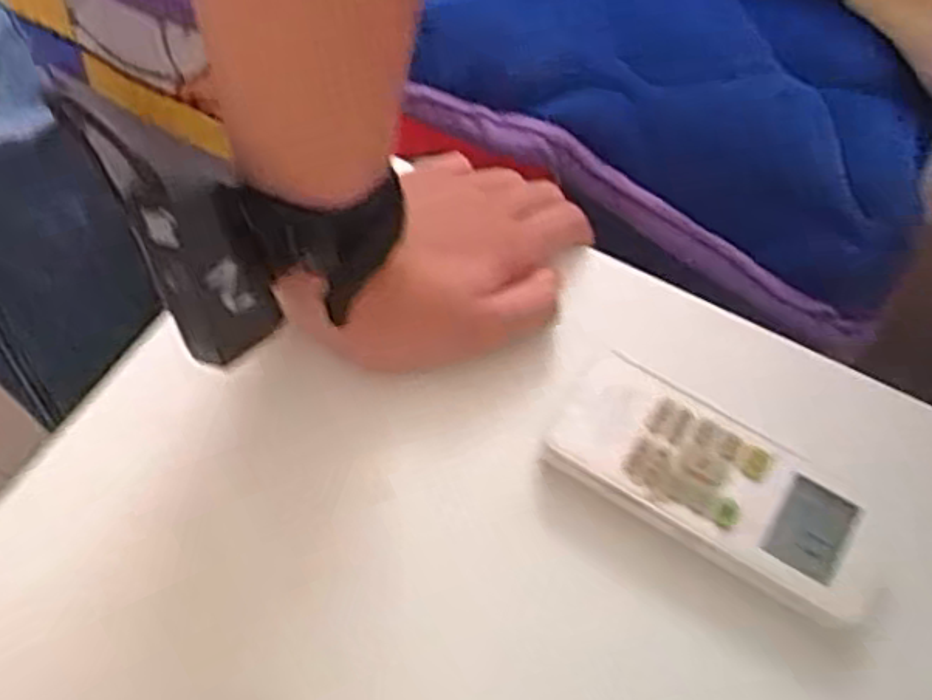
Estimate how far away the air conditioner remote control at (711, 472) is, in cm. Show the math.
Edge pixels: (566, 401), (880, 589)
True span parallel to the image plane ≈ 14.0 cm
Apparent span = √((880 - 566)² + (589 - 401)²) = 366 px
Focal length ≈ 940 px
Depth = focal length × true span / apparent span = 940 × 14.0 / 366 = 36.0 cm
